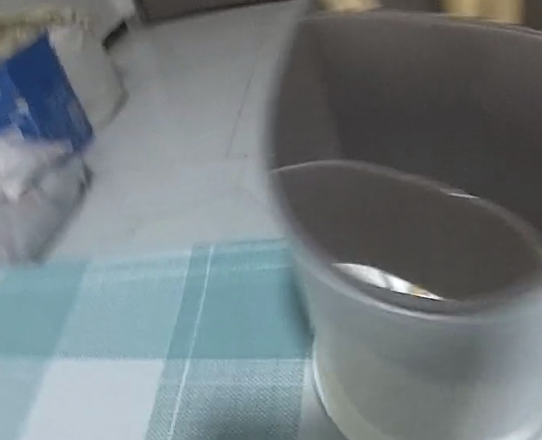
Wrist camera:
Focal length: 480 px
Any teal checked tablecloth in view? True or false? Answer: True.
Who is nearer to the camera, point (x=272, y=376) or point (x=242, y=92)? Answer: point (x=272, y=376)
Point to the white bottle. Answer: No white bottle in this image.
